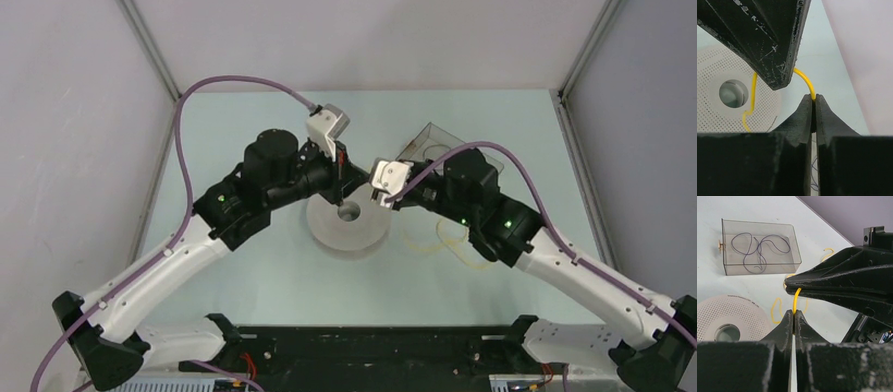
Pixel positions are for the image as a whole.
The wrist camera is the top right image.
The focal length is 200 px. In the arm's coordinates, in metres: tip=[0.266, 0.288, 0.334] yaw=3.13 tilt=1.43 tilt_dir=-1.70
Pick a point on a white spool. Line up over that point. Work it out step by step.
White spool: pixel (697, 80)
Spot straight below the gripper: (714, 143)
Error right in the image ≈ -0.052 m
Error up in the image ≈ 0.095 m
Image right, in the arm's axes = (cos(yaw), sin(yaw)) = (cos(3.13), sin(3.13)) = (-1.000, 0.012)
Image up, in the arm's axes = (-sin(yaw), cos(yaw)) = (-0.012, -1.000)
Move = error right × image right + error up × image up = -0.052 × (-1.000, 0.012) + 0.095 × (-0.012, -1.000) = (0.051, -0.096) m
Goal = tip + move = (0.266, 0.288) + (0.051, -0.096) = (0.317, 0.192) m
Distance to move = √(0.051² + (-0.096)²) = 0.109 m
Lined up before the move (within 0.02 m)? 0.109 ≥ 0.02, so no
